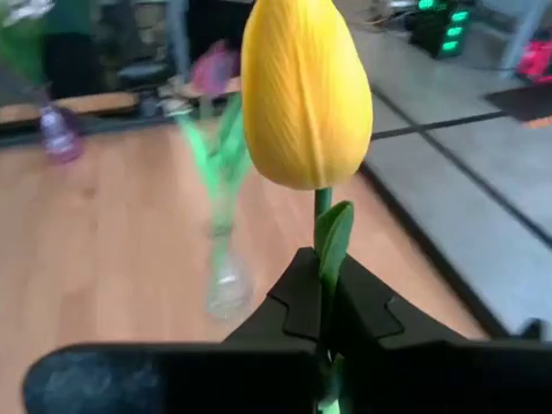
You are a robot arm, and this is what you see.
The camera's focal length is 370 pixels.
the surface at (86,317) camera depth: 0.50 meters
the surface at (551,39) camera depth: 2.67 meters
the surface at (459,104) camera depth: 2.67 meters
